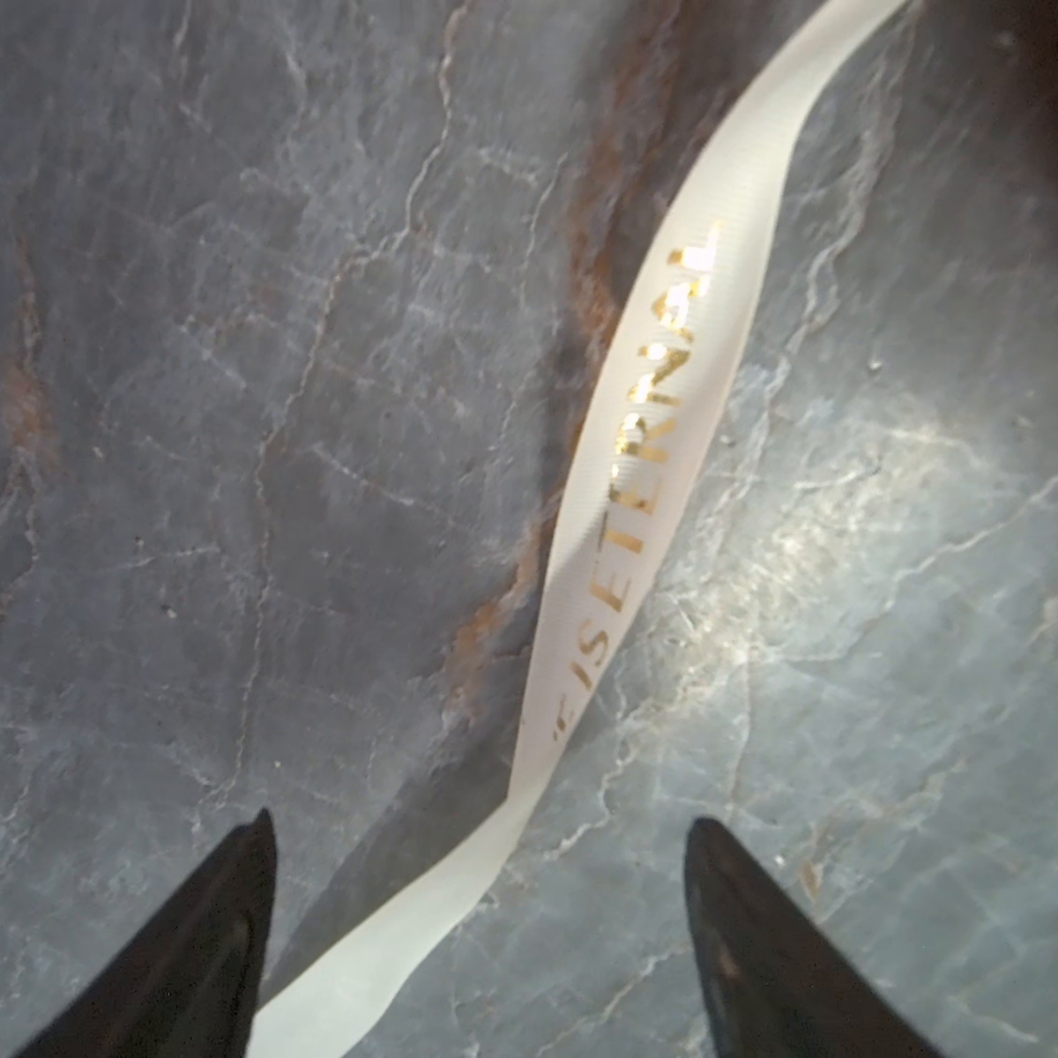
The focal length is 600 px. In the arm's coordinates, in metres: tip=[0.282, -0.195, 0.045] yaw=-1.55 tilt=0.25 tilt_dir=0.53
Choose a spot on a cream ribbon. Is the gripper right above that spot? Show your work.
Cream ribbon: at (669, 368)
Spot straight below the gripper: (479, 731)
Error right in the picture ≈ 0.032 m
Error up in the picture ≈ 0.070 m
Picture right, in the arm's axes = (cos(yaw), sin(yaw)) = (cos(-1.55), sin(-1.55)) = (0.021, -1.000)
Picture up, in the arm's axes = (-sin(yaw), cos(yaw)) = (1.000, 0.021)
Move = error right * picture right + error up * picture up = 0.032 * (0.021, -1.000) + 0.070 * (1.000, 0.021) = (0.071, -0.031) m
Target = tip + move = (0.282, -0.195) + (0.071, -0.031) = (0.353, -0.226) m
Distance to move = sqrt(0.071^2 + (-0.031)^2) = 0.077 m
Lined up (within 0.02 m)? 0.077 >= 0.02, so no
